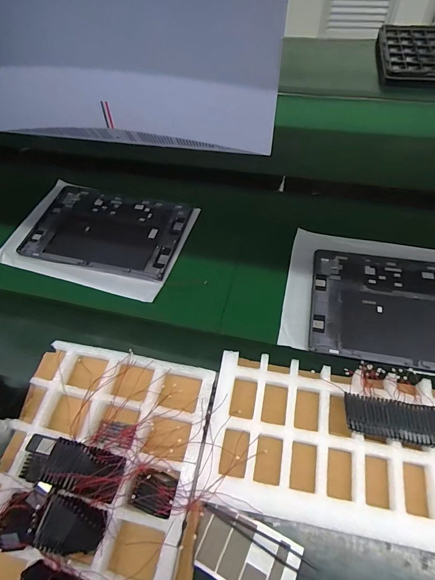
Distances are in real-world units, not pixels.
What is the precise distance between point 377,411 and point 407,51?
91.9 centimetres

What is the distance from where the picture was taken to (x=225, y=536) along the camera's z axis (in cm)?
32.8

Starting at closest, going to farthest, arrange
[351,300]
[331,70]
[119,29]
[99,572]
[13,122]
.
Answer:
[99,572] < [351,300] < [119,29] < [13,122] < [331,70]

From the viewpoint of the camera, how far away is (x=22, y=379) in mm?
450

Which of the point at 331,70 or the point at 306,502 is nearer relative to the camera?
the point at 306,502

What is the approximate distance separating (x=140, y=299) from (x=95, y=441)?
0.665ft

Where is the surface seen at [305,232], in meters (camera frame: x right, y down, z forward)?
(0.136, -0.089, 0.527)

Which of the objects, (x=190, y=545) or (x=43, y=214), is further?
(x=43, y=214)

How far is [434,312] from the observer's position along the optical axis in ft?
1.484

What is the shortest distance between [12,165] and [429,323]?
1331 millimetres

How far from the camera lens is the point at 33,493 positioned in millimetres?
325

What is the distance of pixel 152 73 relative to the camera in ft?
1.937

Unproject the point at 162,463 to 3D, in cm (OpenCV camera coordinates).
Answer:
(-5.5, 17.3, 33.9)

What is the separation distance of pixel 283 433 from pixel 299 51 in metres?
2.043

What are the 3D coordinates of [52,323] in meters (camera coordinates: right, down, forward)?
(-0.236, 0.049, 0.489)

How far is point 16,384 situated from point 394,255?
556 millimetres

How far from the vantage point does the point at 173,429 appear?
360mm

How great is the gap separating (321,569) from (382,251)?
39.8 centimetres

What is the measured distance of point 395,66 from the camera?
78.8cm

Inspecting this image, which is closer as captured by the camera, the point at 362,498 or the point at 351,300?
the point at 362,498

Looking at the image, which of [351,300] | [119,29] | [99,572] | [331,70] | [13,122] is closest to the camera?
[99,572]

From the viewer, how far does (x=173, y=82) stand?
58.9cm

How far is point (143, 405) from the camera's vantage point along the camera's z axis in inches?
14.56
